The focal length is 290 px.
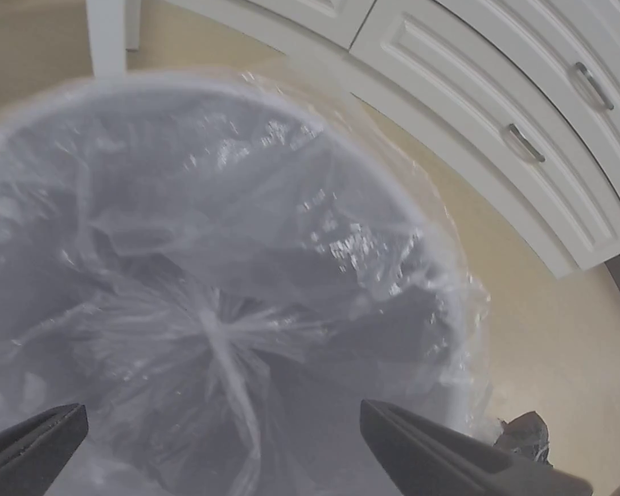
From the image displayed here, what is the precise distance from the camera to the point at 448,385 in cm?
12.0

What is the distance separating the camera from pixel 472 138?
61.3cm

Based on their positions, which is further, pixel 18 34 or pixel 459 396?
pixel 18 34

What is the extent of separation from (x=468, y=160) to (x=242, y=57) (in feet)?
1.78

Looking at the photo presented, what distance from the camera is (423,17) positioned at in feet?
1.55

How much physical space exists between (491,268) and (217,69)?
67.5cm

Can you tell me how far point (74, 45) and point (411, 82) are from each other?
690 mm

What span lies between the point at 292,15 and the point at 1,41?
0.65 metres

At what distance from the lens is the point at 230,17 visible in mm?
587

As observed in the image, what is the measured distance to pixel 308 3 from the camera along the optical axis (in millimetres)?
516

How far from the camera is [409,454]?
7.0 centimetres

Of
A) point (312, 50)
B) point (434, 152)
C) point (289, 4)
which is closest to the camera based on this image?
point (289, 4)

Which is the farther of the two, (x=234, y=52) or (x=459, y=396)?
(x=234, y=52)

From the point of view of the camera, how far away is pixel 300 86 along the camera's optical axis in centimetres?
58.7

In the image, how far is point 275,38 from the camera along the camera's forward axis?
60.5 cm

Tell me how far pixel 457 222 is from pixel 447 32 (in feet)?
1.18

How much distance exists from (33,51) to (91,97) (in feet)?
1.98

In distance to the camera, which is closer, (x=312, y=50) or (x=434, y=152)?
(x=312, y=50)

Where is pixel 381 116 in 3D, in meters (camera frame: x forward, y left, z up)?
(0.662, -0.173, 0.293)

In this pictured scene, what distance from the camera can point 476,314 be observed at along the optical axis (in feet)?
1.71

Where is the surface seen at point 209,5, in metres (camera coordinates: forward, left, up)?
(0.570, 0.199, 0.591)

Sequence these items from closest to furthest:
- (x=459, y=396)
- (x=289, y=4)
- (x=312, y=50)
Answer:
(x=459, y=396), (x=289, y=4), (x=312, y=50)

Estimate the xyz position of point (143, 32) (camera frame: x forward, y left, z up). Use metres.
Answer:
(0.485, 0.323, 0.478)
